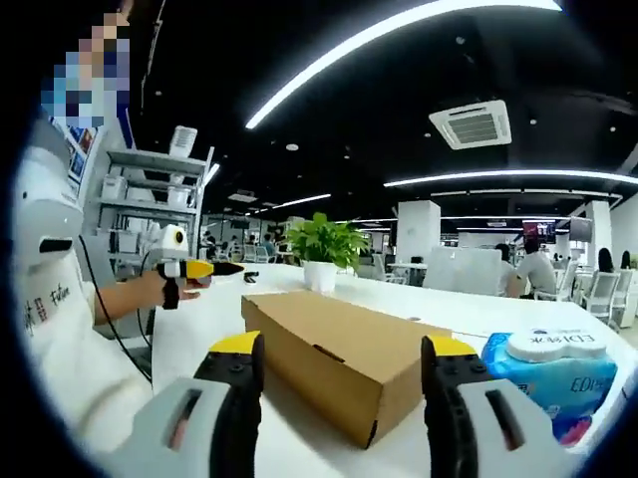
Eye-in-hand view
Given pixel (481, 295) and pixel (286, 122), return the one closer to the camera. Use a full sentence. Answer: Depth-wise, of pixel (481, 295) and pixel (286, 122), the nearer is pixel (481, 295).
Estimate how far from the lens pixel (161, 279) is. Use a full sentence. Answer: The camera's distance to pixel (161, 279) comes out to 269 mm.
Estimate depth: pixel (341, 330). Use a full sentence. Answer: The depth at pixel (341, 330) is 224 mm.
